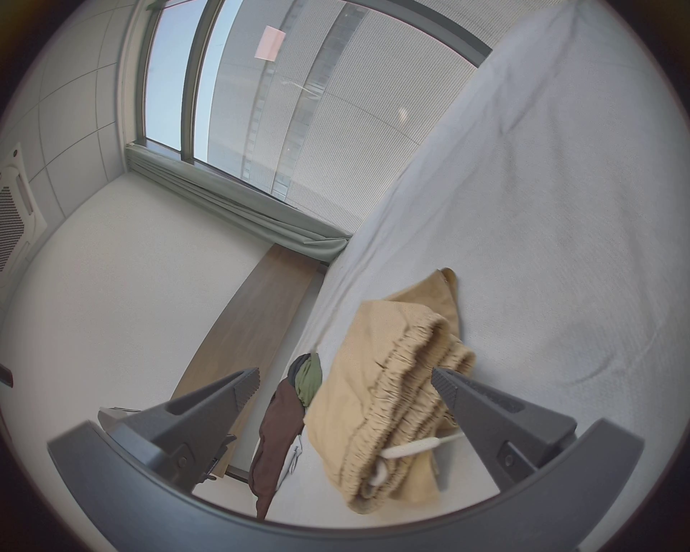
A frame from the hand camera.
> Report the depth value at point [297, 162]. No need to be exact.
Roughly 44 inches from the viewpoint.
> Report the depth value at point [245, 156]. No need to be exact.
Roughly 45 inches from the viewpoint.
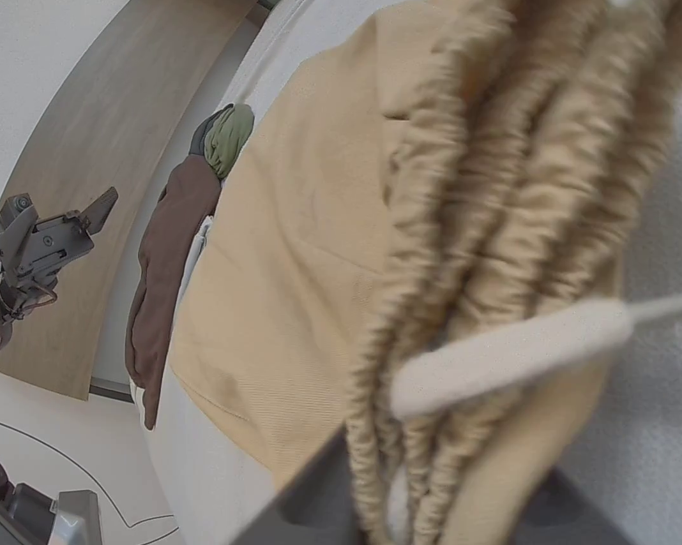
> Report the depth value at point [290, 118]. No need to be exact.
Roughly 7 inches from the viewpoint.
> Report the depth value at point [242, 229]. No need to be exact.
Roughly 6 inches from the viewpoint.
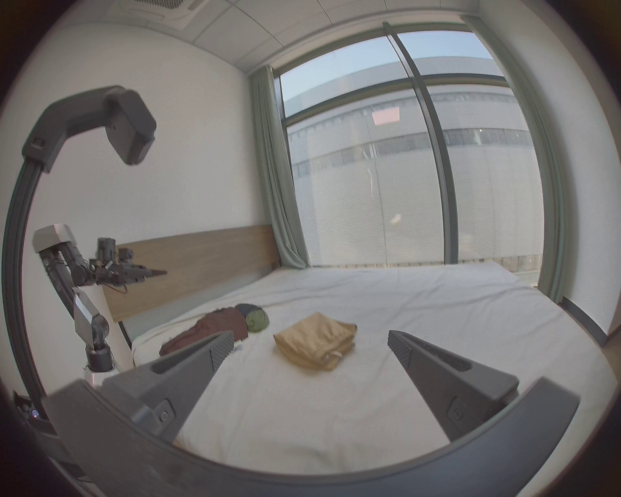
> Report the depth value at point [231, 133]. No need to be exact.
Roughly 53 inches from the viewpoint.
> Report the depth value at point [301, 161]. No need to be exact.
Roughly 66 inches from the viewpoint.
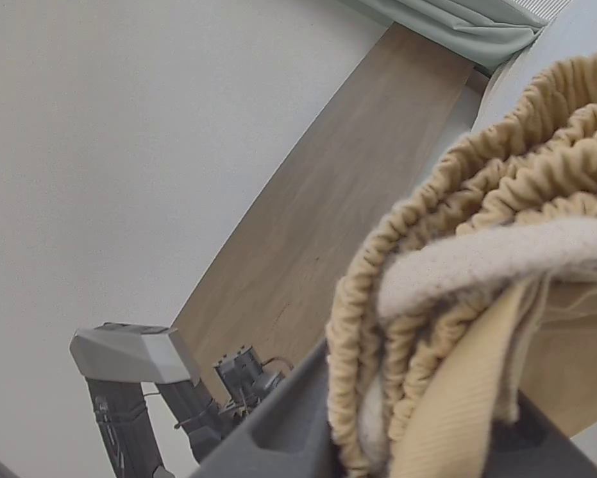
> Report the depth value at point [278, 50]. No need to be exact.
Roughly 45 inches from the viewpoint.
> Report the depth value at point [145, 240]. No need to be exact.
Roughly 42 inches from the viewpoint.
